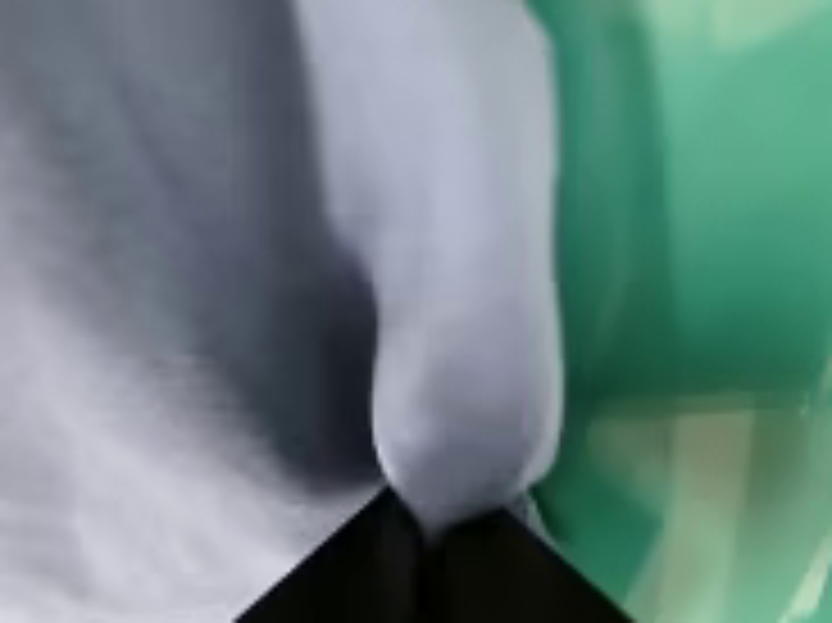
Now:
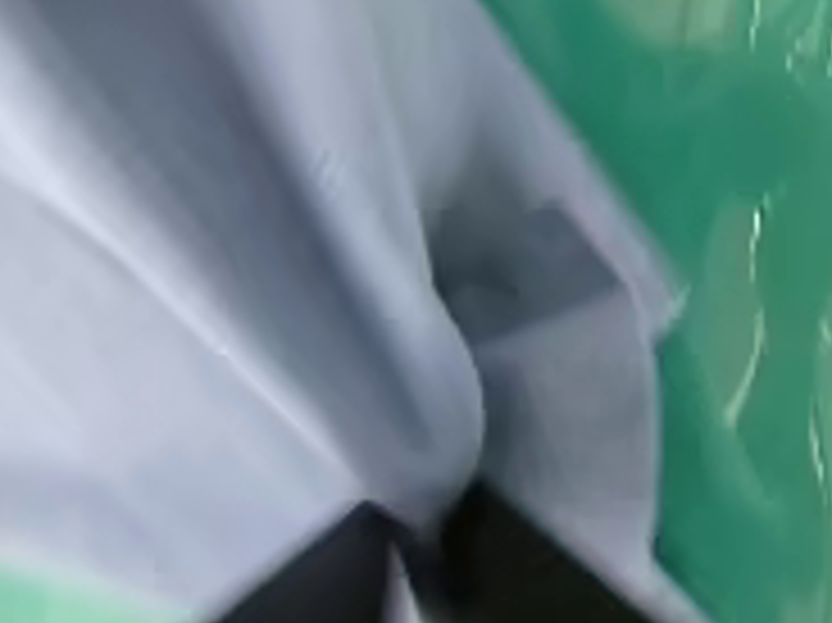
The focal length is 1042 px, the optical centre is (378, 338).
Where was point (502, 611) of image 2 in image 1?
on the gripper
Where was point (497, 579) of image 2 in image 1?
on the gripper
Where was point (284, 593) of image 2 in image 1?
on the gripper
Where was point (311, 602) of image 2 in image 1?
on the gripper
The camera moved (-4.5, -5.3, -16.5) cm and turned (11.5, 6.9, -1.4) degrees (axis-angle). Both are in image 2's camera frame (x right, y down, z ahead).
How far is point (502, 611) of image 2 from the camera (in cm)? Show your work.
Same point in image 1: it moves with the camera, so can't triangulate
Depth: about 11.7 cm
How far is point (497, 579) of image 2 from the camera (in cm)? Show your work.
Same point in image 1: it moves with the camera, so can't triangulate
Depth: about 12.4 cm
